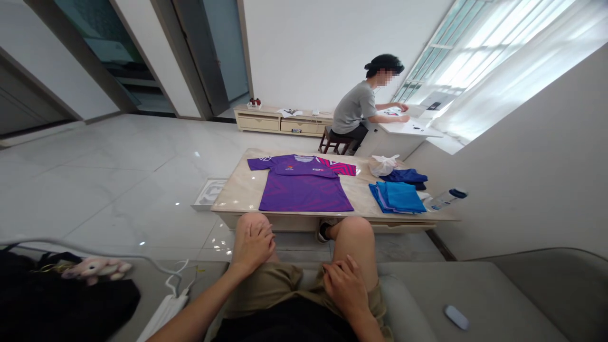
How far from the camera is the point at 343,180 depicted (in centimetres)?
102.8

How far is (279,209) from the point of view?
0.75 metres

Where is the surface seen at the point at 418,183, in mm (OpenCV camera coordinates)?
(795, 103, 1001)

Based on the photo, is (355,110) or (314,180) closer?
(314,180)

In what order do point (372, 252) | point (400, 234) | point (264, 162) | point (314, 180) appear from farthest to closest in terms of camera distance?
point (400, 234) > point (264, 162) > point (314, 180) > point (372, 252)

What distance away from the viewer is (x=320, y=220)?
0.95 metres

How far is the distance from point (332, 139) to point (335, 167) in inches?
31.03

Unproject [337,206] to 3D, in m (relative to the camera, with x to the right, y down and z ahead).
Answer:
(0.193, 0.249, 0.789)

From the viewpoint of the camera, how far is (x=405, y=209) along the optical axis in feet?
2.53

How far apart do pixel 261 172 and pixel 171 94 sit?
2597 mm

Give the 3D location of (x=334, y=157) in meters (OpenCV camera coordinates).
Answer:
(0.277, -0.160, 1.237)

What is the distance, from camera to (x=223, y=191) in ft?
2.57

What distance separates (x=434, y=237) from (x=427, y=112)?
2.08 metres

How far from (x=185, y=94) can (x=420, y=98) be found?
11.302 ft

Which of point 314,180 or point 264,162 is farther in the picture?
point 264,162

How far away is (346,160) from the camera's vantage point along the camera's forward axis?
1.20 metres

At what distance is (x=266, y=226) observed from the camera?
0.55m

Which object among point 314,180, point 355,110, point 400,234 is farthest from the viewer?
point 355,110

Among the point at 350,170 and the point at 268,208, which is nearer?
the point at 268,208

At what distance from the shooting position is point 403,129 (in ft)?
4.27

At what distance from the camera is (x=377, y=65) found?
46.28 inches

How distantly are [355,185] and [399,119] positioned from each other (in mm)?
986

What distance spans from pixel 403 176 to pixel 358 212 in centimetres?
52.7
